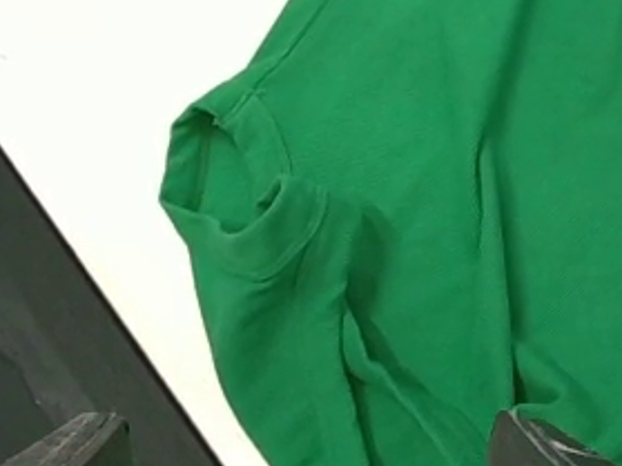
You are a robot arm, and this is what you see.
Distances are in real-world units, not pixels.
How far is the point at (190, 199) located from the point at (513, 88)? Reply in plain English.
Straight-line distance, the point at (190, 199) to the point at (513, 88): 173 mm.
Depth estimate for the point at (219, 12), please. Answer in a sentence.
From the look of it, the point at (219, 12) is 507 mm from the camera.
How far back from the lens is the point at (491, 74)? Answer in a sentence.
The camera's distance to the point at (491, 74) comes out to 406 mm.
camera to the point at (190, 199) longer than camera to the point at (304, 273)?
yes
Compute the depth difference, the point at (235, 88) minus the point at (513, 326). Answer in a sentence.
The difference in camera distance, the point at (235, 88) minus the point at (513, 326), is 95 mm.
